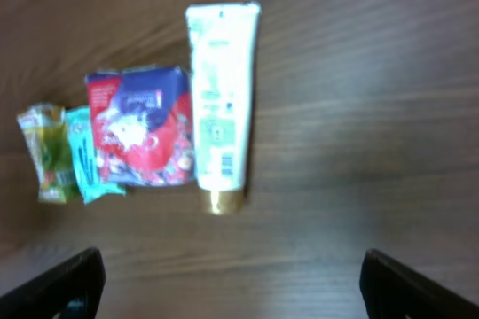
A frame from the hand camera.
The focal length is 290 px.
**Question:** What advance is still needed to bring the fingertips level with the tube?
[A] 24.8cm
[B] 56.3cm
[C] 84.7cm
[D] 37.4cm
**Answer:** [A] 24.8cm

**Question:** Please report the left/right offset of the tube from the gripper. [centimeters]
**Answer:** Left: 1.0cm.

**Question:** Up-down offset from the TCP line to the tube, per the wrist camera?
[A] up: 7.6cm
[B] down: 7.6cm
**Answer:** [A] up: 7.6cm

